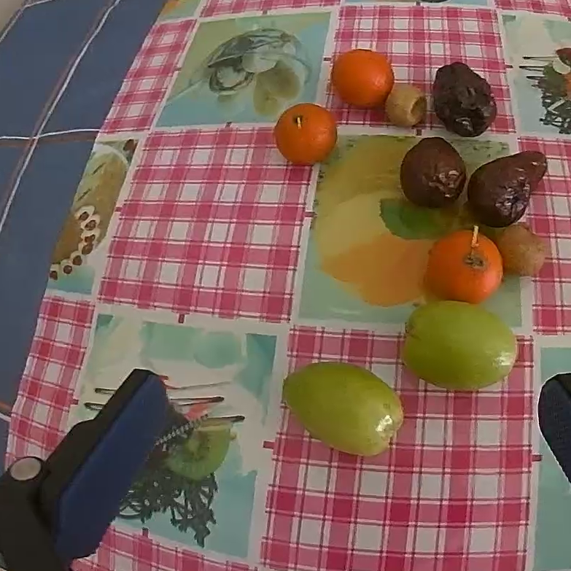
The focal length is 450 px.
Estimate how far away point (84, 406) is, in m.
0.209
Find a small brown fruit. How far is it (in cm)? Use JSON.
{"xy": [522, 249], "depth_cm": 20.6}
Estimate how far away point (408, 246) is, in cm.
23.7
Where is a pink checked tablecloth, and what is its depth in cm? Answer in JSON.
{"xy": [189, 232], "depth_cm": 25.1}
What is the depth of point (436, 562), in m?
0.163
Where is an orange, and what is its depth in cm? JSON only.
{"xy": [464, 267], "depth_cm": 19.9}
